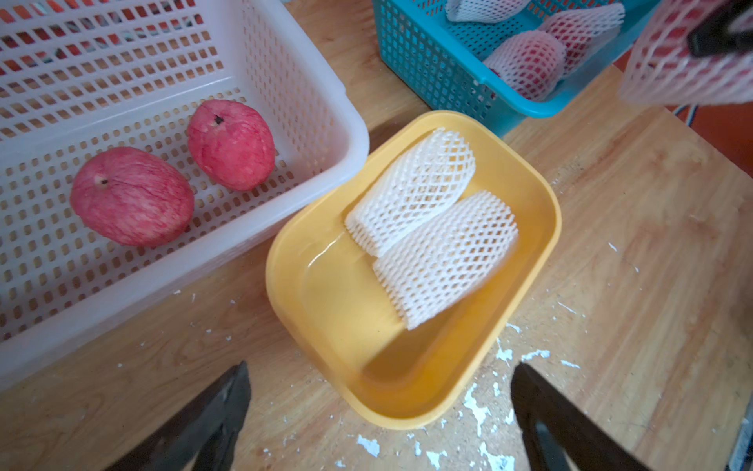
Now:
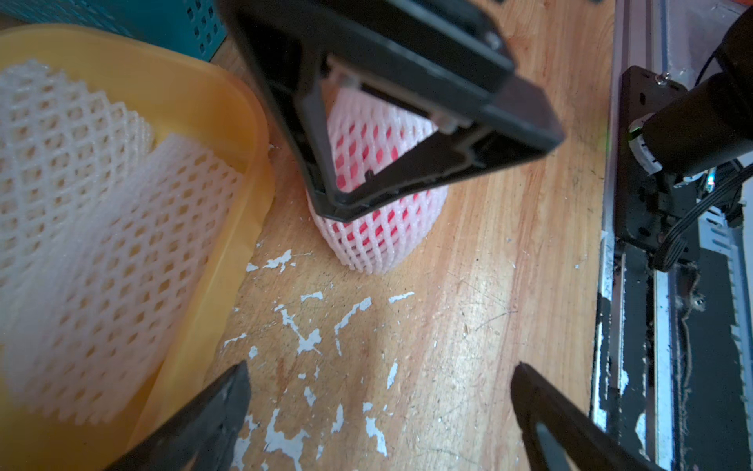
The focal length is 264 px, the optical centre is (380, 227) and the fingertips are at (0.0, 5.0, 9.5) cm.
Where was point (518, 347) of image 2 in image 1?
[648, 457]
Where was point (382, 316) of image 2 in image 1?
[554, 368]
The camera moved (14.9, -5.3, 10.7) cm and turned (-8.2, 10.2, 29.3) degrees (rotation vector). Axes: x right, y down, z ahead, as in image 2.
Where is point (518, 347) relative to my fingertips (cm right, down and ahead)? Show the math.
Match in image 1: (648, 457)
Lens distortion: small
Without the rotation = (648, 457) rotated by (8.2, -10.2, -29.3) degrees = (605, 259)
Parallax in y = 259 - 347 = -88 px
Pixels from centre = 259 - 227 = 32 px
Depth = (focal length · move down - pixels from centre · move ahead) / parallax = (264 · (-5.3) - 32 · 10.7) / (-88) = (-1399.2 - 342.4) / (-88) = -1741.6 / (-88) = 19.8 cm
Right of the camera ≈ 10.3 cm
Down from the camera ≈ 8.4 cm
Offset = (right, down, depth) - fingertips = (10.3, 8.4, 19.8) - (0.0, 5.0, 9.5) = (10.3, 3.4, 10.3) cm
If I closed now, would that point be between the fingertips? no
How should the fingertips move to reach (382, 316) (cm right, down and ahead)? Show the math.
Match in image 1: (554, 368)
Lens distortion: small
Without the rotation = (554, 368) rotated by (8.2, -10.2, -29.3) degrees = (520, 236)
Parallax in x = 520 - 382 = 138 px
Pixels from centre = 520 - 380 = 140 px
Depth = (focal length · move right - pixels from centre · move ahead) / parallax = (264 · 14.9 - 140 · 10.7) / 138 = (3933.6 - 1498) / 138 = 2435.6 / 138 = 17.6 cm
Right of the camera ≈ 0.2 cm
Down from the camera ≈ 5.5 cm
Offset = (right, down, depth) - fingertips = (0.2, 5.5, 17.6) - (0.0, 5.0, 9.5) = (0.2, 0.5, 8.1) cm
If I closed now, would that point be between the fingertips? no
